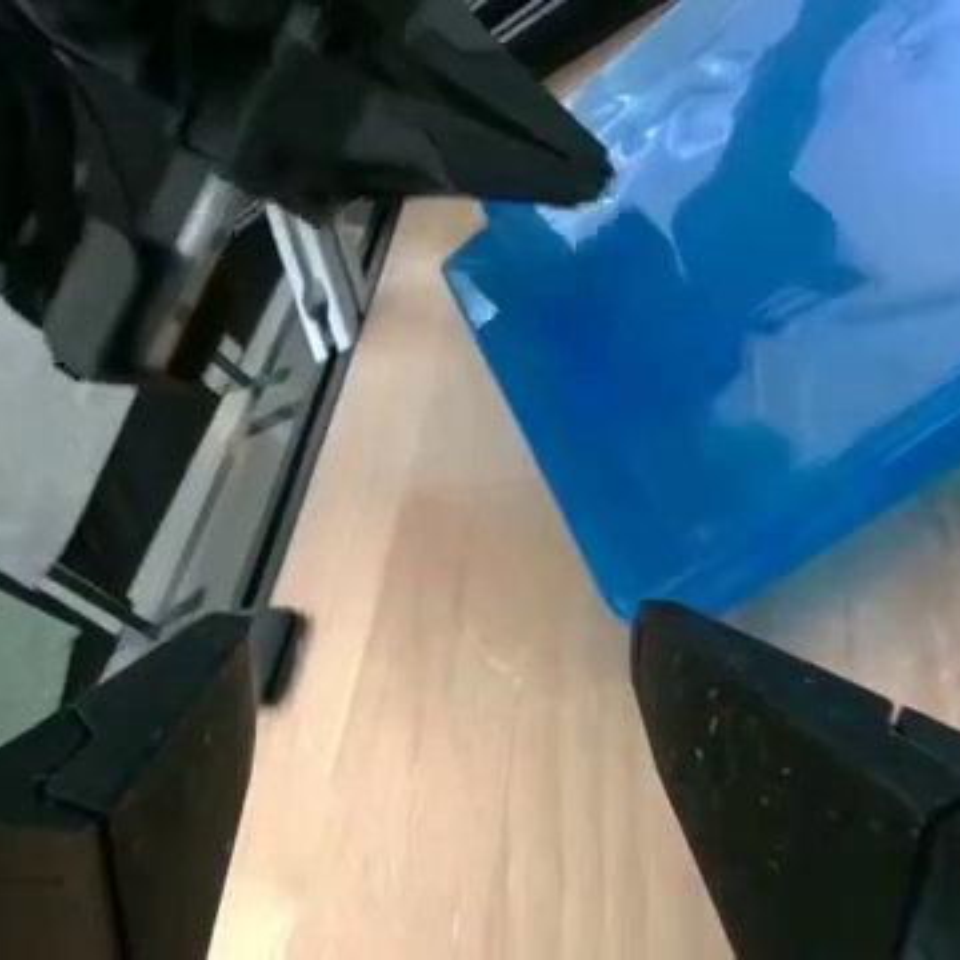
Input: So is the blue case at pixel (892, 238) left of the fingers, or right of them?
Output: right
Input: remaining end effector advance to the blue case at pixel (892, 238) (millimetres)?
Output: 59 millimetres
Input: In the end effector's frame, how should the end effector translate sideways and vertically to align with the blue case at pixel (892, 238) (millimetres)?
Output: 80 millimetres right; 44 millimetres up
